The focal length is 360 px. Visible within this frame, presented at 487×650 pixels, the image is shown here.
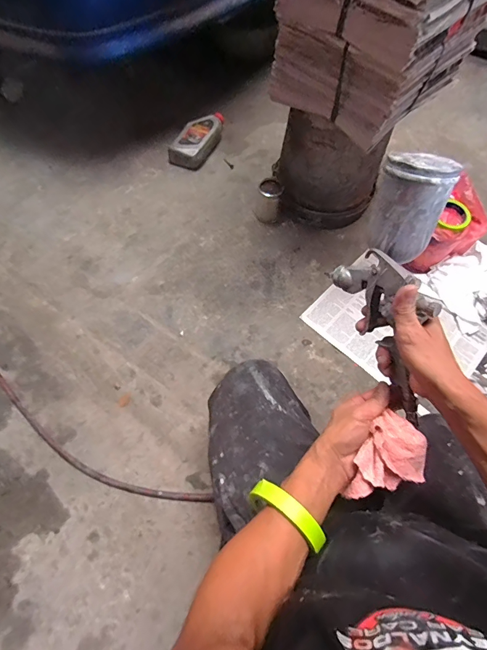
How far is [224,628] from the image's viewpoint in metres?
0.302

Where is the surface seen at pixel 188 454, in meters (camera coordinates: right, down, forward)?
(-0.122, 0.291, 0.807)

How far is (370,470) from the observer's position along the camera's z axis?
41.9 cm

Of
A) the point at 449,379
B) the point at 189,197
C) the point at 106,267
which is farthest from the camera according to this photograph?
the point at 189,197

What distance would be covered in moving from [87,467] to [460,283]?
102.8 cm

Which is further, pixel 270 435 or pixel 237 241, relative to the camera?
pixel 237 241

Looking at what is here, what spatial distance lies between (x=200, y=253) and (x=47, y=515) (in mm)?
713

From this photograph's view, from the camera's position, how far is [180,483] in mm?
775

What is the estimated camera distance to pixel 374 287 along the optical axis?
0.424 meters

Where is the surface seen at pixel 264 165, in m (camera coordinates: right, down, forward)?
(0.069, -0.531, 1.199)

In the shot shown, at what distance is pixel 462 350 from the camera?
2.960ft

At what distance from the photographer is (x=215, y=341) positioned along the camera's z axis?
2.919 feet

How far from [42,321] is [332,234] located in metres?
0.837

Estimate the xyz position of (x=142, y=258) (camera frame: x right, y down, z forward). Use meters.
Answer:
(-0.279, -0.182, 0.990)

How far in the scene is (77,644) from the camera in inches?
25.44

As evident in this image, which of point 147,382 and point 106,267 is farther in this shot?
point 106,267

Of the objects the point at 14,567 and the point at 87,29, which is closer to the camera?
the point at 14,567

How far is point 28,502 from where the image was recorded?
29.71 inches

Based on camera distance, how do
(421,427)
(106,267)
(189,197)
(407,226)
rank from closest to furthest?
1. (407,226)
2. (421,427)
3. (106,267)
4. (189,197)

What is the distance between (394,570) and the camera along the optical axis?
0.975ft

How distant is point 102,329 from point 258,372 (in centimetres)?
50.9

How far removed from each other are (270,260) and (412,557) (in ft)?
2.663

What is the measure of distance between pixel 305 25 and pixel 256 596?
892mm
